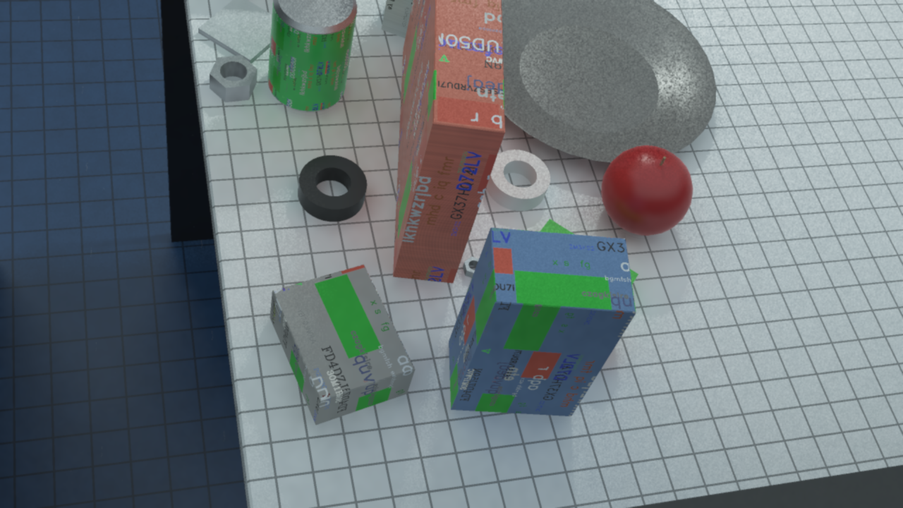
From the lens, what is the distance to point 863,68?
3.993ft

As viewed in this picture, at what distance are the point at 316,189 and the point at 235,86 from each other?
0.135m

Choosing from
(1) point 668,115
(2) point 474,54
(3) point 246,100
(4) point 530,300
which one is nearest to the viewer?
(4) point 530,300

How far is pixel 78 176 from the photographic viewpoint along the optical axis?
2027mm

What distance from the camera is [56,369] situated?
1.807 m

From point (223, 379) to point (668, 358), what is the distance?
1.074 meters

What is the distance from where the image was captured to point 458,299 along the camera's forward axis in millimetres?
948

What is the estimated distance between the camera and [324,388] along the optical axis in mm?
828

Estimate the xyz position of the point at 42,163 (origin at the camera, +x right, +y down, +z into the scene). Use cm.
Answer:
(-75.8, -16.8, 202.9)

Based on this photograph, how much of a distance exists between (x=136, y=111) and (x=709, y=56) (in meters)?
1.309

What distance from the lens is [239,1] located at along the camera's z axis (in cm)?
108.9

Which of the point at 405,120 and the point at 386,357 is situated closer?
the point at 386,357

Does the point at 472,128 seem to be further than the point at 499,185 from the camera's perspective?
No

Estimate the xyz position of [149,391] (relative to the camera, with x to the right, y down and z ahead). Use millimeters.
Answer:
(-501, 228, 1816)

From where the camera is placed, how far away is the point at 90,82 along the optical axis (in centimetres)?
215.4

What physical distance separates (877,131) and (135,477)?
3.969 feet

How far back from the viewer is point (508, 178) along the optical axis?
1.034m
